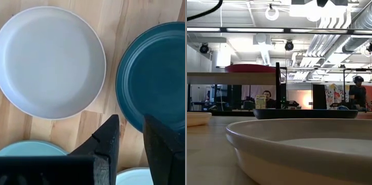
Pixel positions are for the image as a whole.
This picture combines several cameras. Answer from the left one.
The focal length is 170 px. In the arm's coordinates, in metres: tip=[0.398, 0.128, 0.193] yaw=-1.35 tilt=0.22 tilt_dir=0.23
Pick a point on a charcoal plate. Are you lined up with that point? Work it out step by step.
Charcoal plate: at (174, 77)
Going straight down, the gripper lands at: (122, 88)
Gap right in the image ≈ 0.093 m
Gap up in the image ≈ 0.019 m
Image right, in the arm's axes = (cos(yaw), sin(yaw)) = (cos(-1.35), sin(-1.35)) = (0.219, -0.976)
Image up, in the arm's axes = (-sin(yaw), cos(yaw)) = (0.976, 0.219)
Move = gap right * image right + gap up * image up = 0.093 * (0.219, -0.976) + 0.019 * (0.976, 0.219) = (0.039, -0.087) m
Target = tip + move = (0.398, 0.128) + (0.039, -0.087) = (0.437, 0.041) m
Distance to move = sqrt(0.039^2 + (-0.087)^2) = 0.095 m
Lined up (within 0.02 m)? 0.095 >= 0.02, so no
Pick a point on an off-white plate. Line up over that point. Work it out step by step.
Off-white plate: at (48, 61)
Going straight down, the gripper lands at: (122, 88)
Gap right in the image ≈ -0.130 m
Gap up in the image ≈ 0.045 m
Image right, in the arm's axes = (cos(yaw), sin(yaw)) = (cos(-1.35), sin(-1.35)) = (0.219, -0.976)
Image up, in the arm's axes = (-sin(yaw), cos(yaw)) = (0.976, 0.219)
Move = gap right * image right + gap up * image up = -0.130 * (0.219, -0.976) + 0.045 * (0.976, 0.219) = (0.015, 0.137) m
Target = tip + move = (0.398, 0.128) + (0.015, 0.137) = (0.413, 0.265) m
Distance to move = sqrt(0.015^2 + 0.137^2) = 0.138 m
Lined up to begin with (within 0.02 m)? 0.138 >= 0.02, so no
